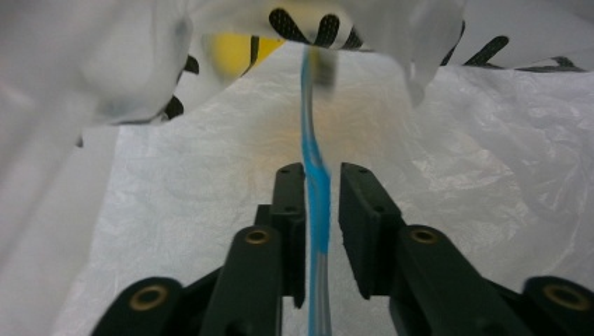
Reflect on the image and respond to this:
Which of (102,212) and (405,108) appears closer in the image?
(102,212)

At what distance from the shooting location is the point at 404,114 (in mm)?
215

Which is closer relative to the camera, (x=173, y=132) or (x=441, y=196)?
(x=441, y=196)

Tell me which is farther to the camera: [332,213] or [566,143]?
[566,143]

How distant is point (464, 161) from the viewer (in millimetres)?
190

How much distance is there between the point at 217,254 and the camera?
0.520 ft

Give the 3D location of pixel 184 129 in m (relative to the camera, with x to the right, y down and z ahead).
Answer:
(-0.078, -0.027, 0.210)

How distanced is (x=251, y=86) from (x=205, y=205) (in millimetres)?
107

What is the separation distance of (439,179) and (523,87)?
121 mm

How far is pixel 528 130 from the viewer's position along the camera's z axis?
0.670ft

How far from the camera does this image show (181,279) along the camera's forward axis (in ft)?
0.50

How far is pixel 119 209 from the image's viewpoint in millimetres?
175

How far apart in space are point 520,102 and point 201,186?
0.762 feet

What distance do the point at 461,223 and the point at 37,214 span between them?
9.41 inches

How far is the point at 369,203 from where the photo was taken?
2.91 inches

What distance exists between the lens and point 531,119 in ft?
0.69

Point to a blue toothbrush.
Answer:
(317, 182)

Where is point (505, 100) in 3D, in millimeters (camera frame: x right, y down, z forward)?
(153, -50, 222)
